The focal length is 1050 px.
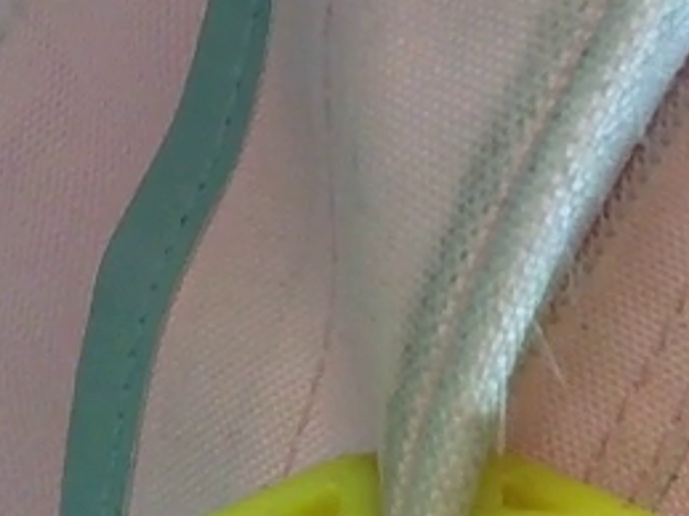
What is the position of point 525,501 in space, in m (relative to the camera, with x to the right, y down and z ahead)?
(0.014, 0.019, 0.084)

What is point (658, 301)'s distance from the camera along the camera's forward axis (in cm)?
8.9

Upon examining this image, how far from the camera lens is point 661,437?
3.44 inches

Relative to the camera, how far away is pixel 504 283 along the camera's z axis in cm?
7.5

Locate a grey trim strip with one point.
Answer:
(195, 150)

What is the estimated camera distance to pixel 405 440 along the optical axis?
77mm

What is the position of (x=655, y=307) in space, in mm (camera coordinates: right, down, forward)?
(27, 4, 89)

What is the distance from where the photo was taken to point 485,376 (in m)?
0.075

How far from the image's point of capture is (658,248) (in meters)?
0.089

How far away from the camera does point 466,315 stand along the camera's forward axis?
76 mm

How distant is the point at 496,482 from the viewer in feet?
0.267
